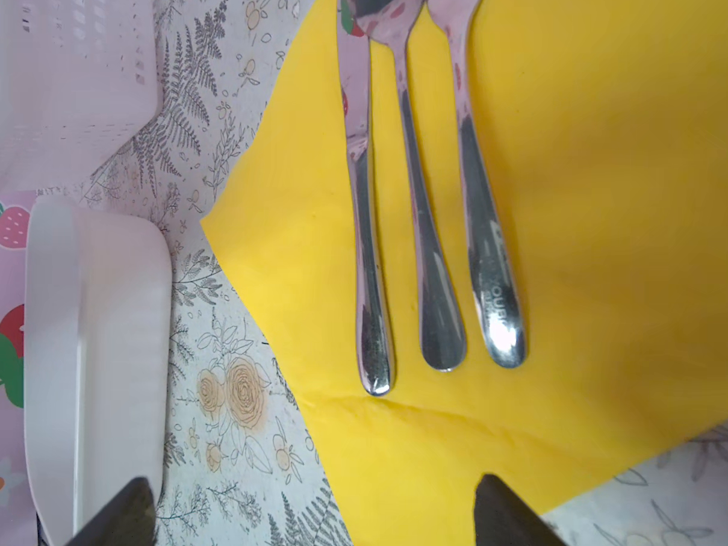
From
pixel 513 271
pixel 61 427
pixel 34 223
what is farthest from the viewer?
pixel 61 427

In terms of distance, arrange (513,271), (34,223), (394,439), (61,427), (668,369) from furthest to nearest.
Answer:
(61,427) → (34,223) → (394,439) → (513,271) → (668,369)

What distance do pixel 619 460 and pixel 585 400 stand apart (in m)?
0.016

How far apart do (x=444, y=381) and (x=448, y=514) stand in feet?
0.142

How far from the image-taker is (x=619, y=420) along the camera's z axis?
0.392 feet

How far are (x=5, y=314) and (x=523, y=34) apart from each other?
0.747 metres

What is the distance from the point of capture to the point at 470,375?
14.6 centimetres

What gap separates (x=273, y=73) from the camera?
213mm

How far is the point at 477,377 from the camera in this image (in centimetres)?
14.4

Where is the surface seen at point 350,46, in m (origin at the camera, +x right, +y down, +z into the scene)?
(-0.007, -0.091, 0.174)

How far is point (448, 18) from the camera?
14.7 centimetres

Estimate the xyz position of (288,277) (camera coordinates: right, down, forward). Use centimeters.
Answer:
(-3.9, 0.2, 20.1)

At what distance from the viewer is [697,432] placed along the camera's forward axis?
0.110 meters

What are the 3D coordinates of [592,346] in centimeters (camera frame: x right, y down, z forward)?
(6.3, 1.9, 12.3)

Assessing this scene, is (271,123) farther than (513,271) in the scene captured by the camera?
Yes

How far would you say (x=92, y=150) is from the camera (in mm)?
306

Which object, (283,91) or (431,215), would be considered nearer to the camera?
(431,215)

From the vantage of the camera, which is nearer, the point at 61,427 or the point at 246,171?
the point at 246,171

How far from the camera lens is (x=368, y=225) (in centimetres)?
16.9

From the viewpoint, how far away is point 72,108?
234 mm

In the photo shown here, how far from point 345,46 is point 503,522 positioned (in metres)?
0.169

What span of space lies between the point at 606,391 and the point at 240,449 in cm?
19.3

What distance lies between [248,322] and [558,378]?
0.159 metres
